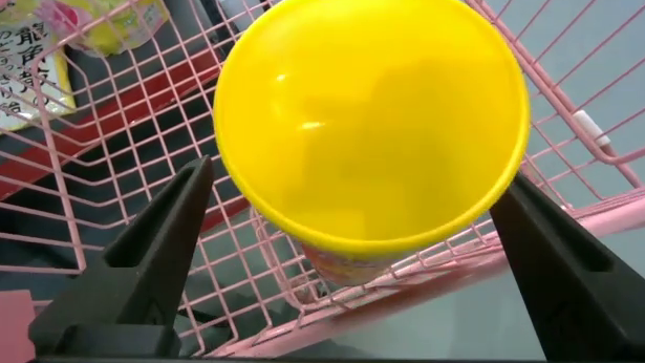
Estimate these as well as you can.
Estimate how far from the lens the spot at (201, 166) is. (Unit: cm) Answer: Roughly 11.6 centimetres from the viewpoint.
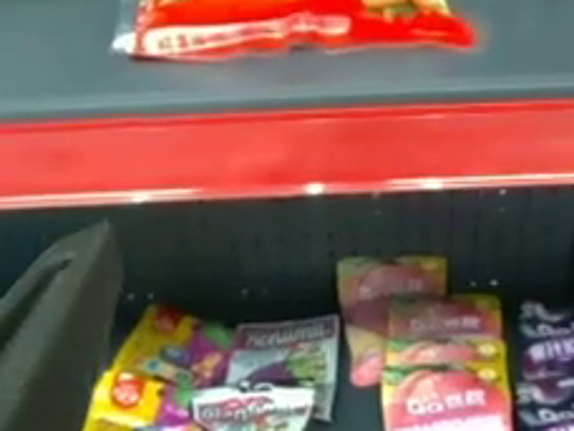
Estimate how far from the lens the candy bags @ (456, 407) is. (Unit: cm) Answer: Roughly 69.1 centimetres from the viewpoint.
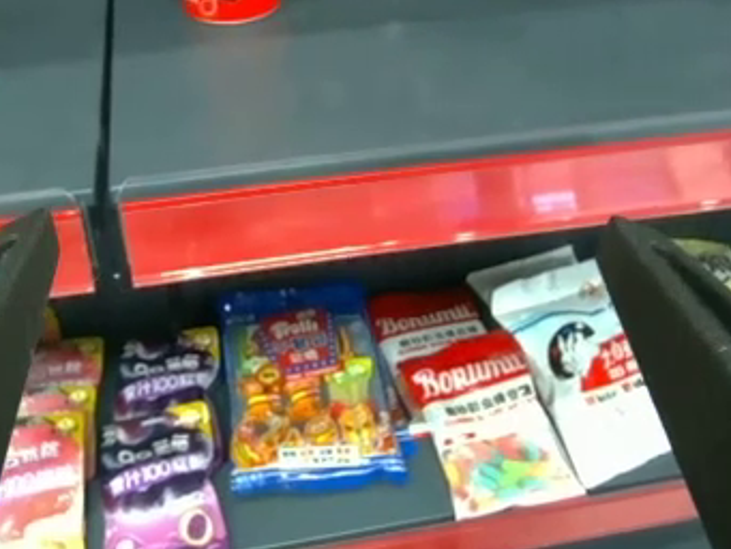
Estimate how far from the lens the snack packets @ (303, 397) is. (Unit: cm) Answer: Roughly 67.9 centimetres from the viewpoint.
